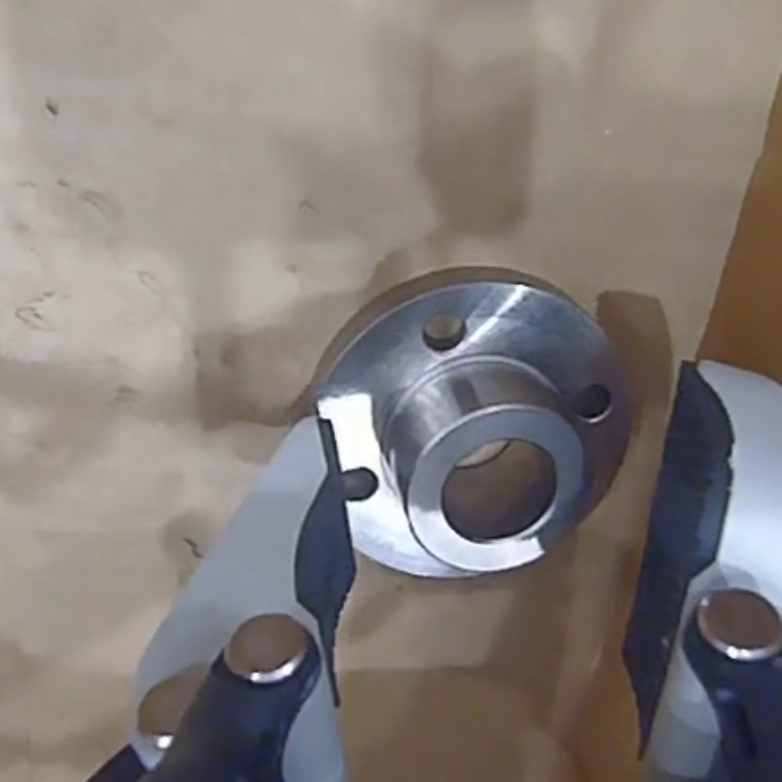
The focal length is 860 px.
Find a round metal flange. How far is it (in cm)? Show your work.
Location: (478, 403)
Opposite edges: (438, 272), (520, 565)
Size in pixels = sqrt((520 - 438)**2 + (565 - 272)**2) = 304 px
Physical size ~ 5.0 cm
Distance = focal length * physical size / size in pixels = 860 * 5.0 / 304 = 14.1 cm
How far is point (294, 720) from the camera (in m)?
0.082
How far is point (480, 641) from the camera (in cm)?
17.5
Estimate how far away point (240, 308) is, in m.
0.131
